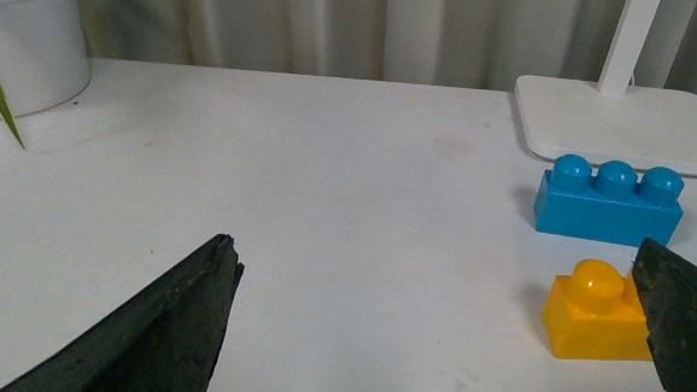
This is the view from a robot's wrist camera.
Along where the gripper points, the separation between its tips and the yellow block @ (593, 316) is 10.7 cm.
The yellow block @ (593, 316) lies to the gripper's right.
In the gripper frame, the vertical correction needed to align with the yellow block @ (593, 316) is 13.8 cm down.
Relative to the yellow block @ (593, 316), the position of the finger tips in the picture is higher.
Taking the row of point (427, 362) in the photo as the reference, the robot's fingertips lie above it.
